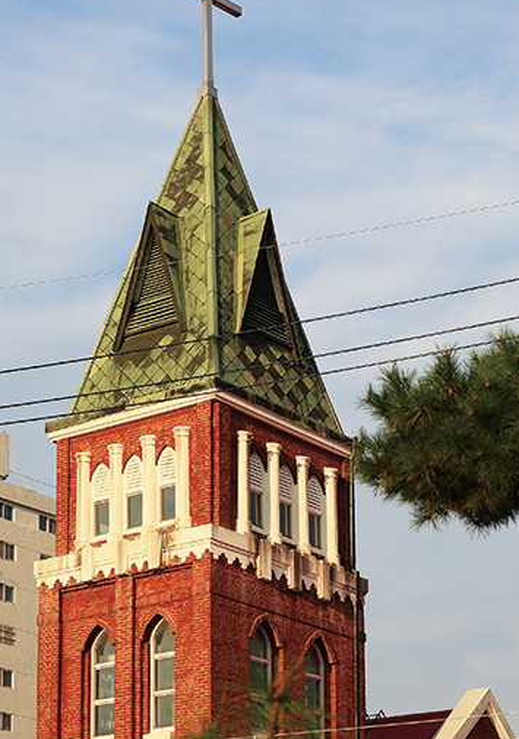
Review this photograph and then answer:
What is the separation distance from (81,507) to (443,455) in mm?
17702

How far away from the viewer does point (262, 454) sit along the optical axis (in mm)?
32610

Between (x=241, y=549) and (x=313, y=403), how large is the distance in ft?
16.9

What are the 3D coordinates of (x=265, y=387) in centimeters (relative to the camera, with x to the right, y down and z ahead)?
(13, 38, 3298)

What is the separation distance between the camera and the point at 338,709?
106ft

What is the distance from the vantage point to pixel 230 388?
31571mm

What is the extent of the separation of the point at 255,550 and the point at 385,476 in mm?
14173

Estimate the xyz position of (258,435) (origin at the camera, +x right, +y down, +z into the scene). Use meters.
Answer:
(-0.03, 1.42, 32.55)

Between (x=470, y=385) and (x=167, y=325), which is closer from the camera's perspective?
(x=470, y=385)

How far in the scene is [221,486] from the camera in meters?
30.9

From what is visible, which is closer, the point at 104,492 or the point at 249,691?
the point at 249,691

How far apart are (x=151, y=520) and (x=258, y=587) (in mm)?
2619

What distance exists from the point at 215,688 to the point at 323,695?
4.73 meters

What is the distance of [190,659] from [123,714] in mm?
2004

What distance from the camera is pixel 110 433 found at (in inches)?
1302

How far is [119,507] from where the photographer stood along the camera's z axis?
3225 cm

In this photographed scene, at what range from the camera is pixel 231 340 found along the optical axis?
32.8 m

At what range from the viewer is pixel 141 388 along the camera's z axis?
107 feet

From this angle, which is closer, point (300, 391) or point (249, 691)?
point (249, 691)

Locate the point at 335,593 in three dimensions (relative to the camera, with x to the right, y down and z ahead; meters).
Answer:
(1.68, 4.95, 33.34)

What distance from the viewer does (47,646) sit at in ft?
106

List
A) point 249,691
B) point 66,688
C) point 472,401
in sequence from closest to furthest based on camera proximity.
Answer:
point 249,691
point 472,401
point 66,688

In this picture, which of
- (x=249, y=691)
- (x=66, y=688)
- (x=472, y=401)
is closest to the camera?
(x=249, y=691)
